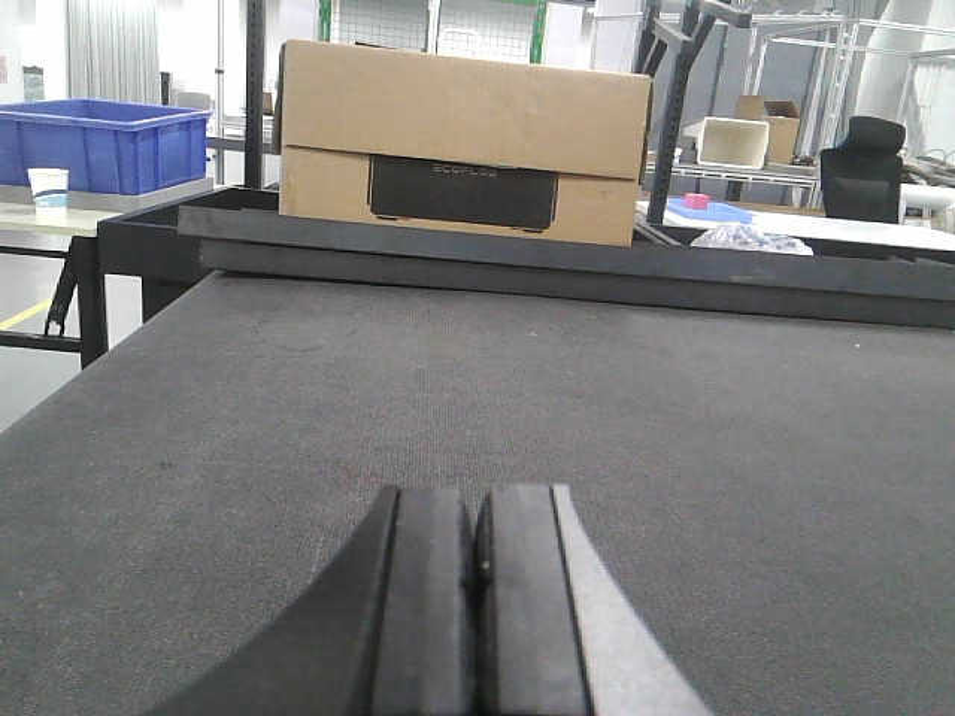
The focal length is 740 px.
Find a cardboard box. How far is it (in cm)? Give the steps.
Location: (455, 137)
Opposite edges: (277, 126), (642, 160)
Apparent size = √((642 - 277)² + (160 - 126)²) = 367 px
Actual size ≈ 45.9 cm
Distance = focal length × actual size / apparent size = 740 × 45.9 / 367 = 92.6 cm
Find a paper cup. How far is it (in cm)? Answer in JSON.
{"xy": [48, 185], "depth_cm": 133.7}
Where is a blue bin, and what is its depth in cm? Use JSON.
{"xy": [103, 145], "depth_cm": 141.1}
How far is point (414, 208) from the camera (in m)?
0.93
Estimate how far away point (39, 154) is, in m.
1.40
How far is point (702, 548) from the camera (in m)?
0.42
